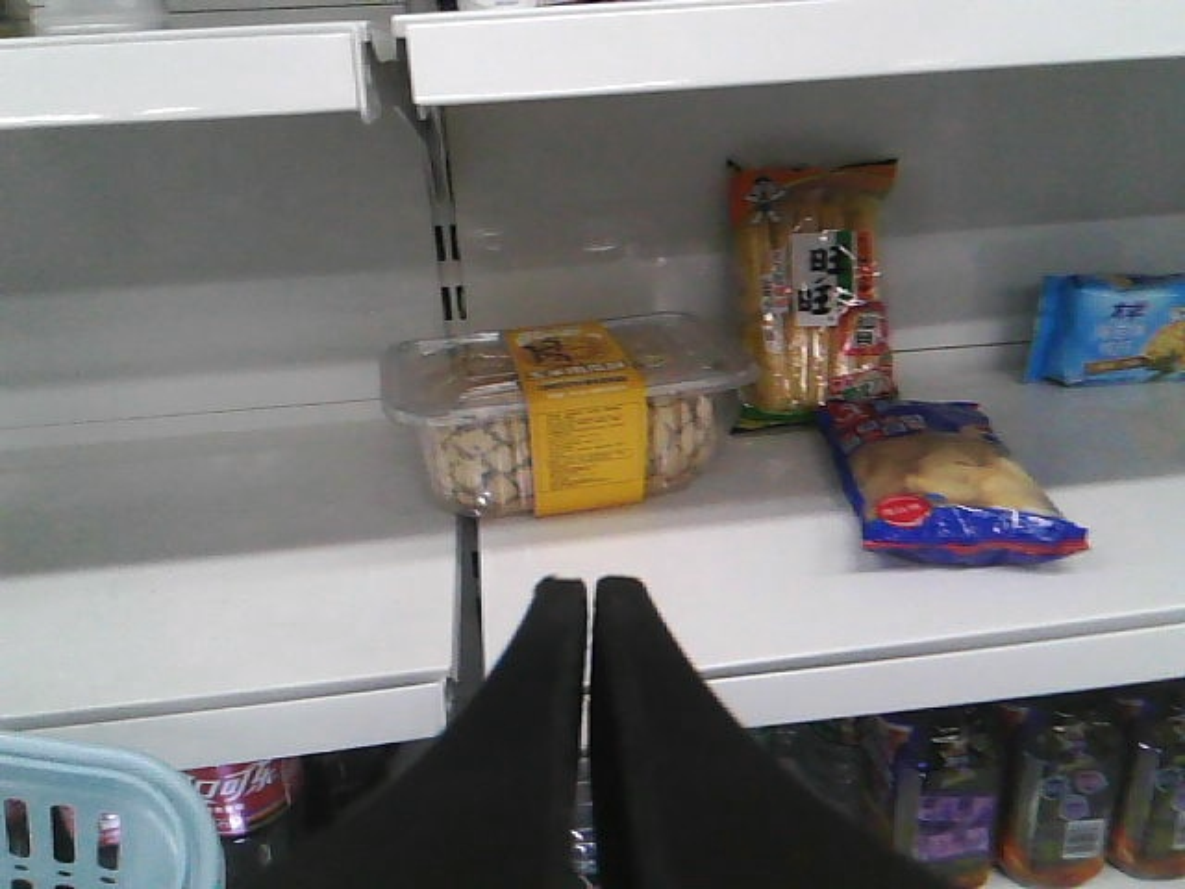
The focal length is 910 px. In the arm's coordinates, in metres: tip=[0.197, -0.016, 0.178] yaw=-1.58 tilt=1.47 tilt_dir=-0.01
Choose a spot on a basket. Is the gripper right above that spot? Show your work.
Basket: at (93, 810)
Where the gripper would land: below the image
Offset right in the image ≈ -0.180 m
Offset up in the image ≈ 0.134 m
Image right, in the arm's axes = (cos(yaw), sin(yaw)) = (cos(-1.58), sin(-1.58)) = (-0.009, -1.000)
Image up, in the arm's axes = (-sin(yaw), cos(yaw)) = (1.000, -0.009)
Move = offset right × image right + offset up × image up = -0.180 × (-0.009, -1.000) + 0.134 × (1.000, -0.009) = (0.136, 0.179) m
Target = tip + move = (0.197, -0.016) + (0.136, 0.179) = (0.333, 0.163) m
Length of the move = √(0.136² + 0.179²) = 0.225 m
Lined up (within 0.02 m)? 0.225 ≥ 0.02, so no
